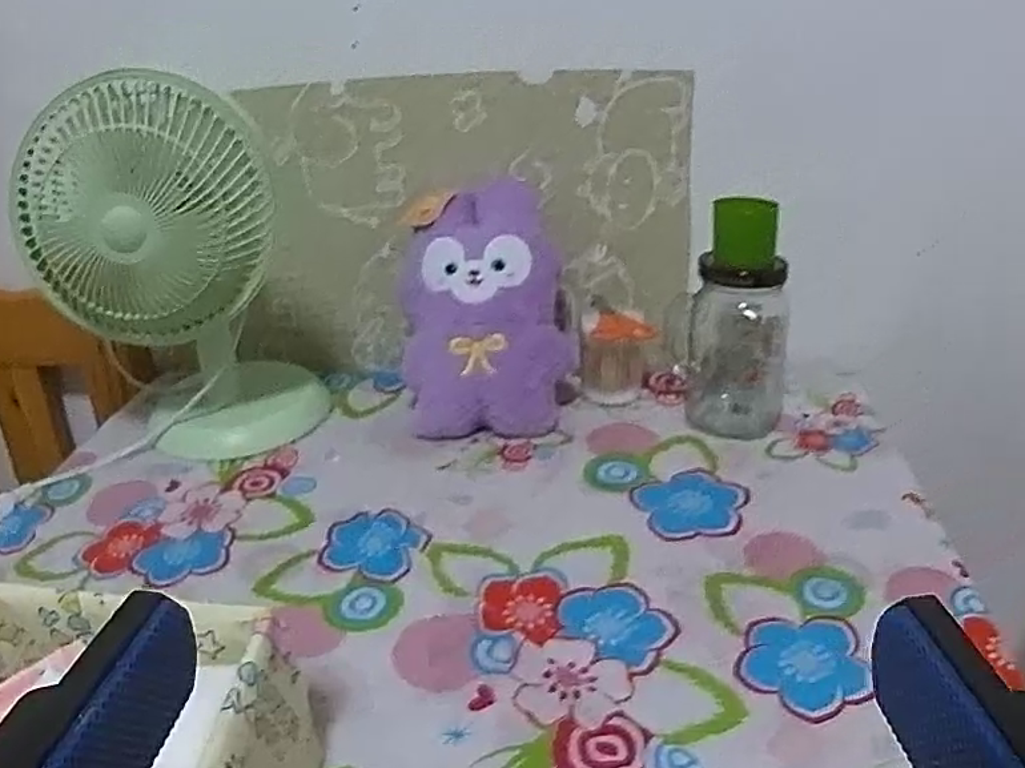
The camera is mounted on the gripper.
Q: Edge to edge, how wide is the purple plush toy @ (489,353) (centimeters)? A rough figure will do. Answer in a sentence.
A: The purple plush toy @ (489,353) is roughly 13 centimeters across.
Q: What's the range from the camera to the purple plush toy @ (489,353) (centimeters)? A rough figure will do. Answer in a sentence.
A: From the lens, the purple plush toy @ (489,353) is about 65 centimeters away.
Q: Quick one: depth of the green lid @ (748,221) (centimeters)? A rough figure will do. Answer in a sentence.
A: From the viewpoint of this photo, the green lid @ (748,221) is 60 centimeters away.
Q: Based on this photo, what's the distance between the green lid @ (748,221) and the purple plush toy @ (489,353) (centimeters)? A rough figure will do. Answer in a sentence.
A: The distance of the green lid @ (748,221) from the purple plush toy @ (489,353) is about 23 centimeters.
